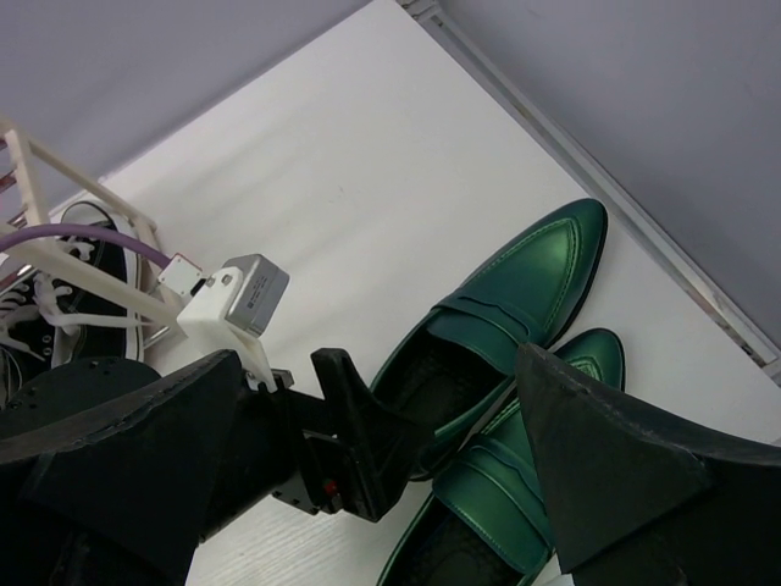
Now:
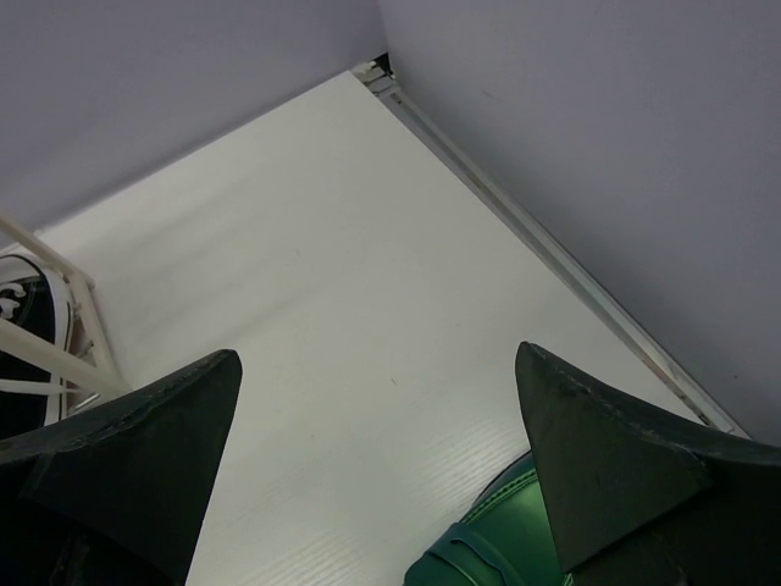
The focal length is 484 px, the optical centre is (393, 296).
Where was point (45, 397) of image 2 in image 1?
[124, 329]
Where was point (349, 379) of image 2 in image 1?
[393, 311]
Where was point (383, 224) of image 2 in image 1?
[424, 157]
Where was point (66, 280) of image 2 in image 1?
[131, 223]
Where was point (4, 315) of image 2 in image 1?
[82, 257]
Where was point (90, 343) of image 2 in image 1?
[157, 281]
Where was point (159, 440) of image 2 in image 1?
on the gripper
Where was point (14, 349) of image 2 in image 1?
[94, 288]
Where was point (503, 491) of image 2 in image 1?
hidden
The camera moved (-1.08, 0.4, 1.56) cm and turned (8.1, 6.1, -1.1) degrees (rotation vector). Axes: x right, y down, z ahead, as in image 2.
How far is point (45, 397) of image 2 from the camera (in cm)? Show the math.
In image 1: (124, 329)
Lens distortion: small
Corrected for the turn = (124, 329) rotated by (-8.1, -6.1, 1.1) degrees = (44, 398)
Disparity in x = 44 - 45 = -1 px, too small to triangulate
Depth by eye: about 44.4 cm
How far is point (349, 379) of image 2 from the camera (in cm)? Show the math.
In image 1: (393, 311)
Lens distortion: small
Corrected for the turn = (393, 311) rotated by (-8.1, -6.1, 1.1) degrees = (340, 380)
Disparity in x = 340 - 349 = -9 px, too small to triangulate
Depth by eye: about 46.5 cm
